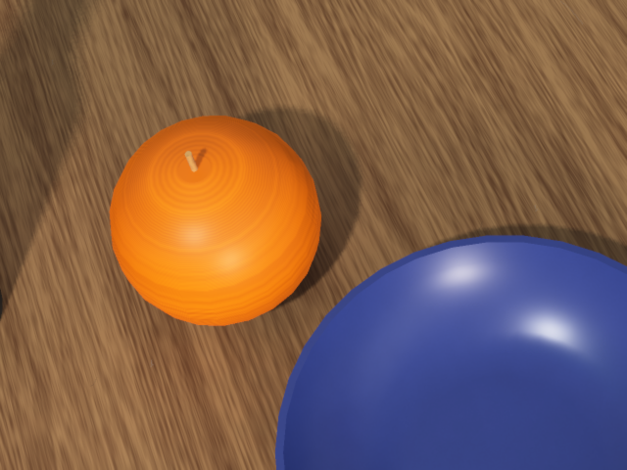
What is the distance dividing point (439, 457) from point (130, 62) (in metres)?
0.25

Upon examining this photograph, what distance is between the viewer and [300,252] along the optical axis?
1.400 feet

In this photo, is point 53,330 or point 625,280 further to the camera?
point 53,330

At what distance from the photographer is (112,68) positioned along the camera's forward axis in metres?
0.54

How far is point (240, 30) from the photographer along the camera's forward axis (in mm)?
545

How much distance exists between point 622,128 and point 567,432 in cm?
14.4

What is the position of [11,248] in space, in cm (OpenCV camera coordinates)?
(-13.5, 0.6, 50.1)

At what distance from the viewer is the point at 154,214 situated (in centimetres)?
41.3

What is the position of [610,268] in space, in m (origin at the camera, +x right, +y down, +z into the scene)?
(0.112, 0.013, 0.423)

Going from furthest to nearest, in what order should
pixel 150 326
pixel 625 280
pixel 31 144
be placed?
pixel 31 144, pixel 150 326, pixel 625 280

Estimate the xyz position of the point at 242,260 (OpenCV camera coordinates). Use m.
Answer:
(-0.026, 0.010, 0.411)

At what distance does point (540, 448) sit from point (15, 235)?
0.815ft

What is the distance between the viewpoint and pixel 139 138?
52.1 cm

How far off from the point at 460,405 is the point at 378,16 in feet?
0.67

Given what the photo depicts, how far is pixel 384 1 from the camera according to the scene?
542 millimetres

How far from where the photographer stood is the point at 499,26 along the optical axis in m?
0.53

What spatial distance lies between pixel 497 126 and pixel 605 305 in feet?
0.35

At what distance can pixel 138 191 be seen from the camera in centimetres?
41.9

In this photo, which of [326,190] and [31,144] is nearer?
[326,190]

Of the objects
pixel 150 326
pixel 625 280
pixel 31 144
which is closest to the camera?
pixel 625 280

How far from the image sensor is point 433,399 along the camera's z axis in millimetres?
436

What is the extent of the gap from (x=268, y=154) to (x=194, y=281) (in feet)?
0.18

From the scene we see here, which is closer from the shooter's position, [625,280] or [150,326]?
[625,280]
